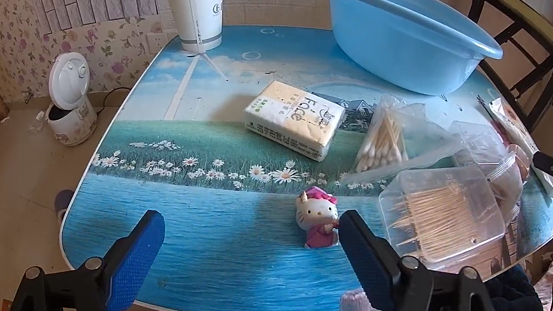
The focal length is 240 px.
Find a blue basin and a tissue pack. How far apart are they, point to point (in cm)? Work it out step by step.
Blue basin: at (401, 38), depth ≈ 17.4 cm
Tissue pack: at (295, 119), depth ≈ 16.4 cm
Gap in the image plane ≈ 13.4 cm
Depth gap = 17.4 − 16.4 = 1.0 cm
Distance = √(gap in the image plane² + depth gap²) = √(13.4² + 1.0²) = 13.4 cm
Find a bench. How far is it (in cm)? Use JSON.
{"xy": [213, 257], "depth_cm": 12.6}
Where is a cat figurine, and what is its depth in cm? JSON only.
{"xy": [316, 220], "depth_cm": 12.1}
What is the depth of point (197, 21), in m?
0.250
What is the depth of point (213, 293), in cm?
11.2
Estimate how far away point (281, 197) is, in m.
0.151
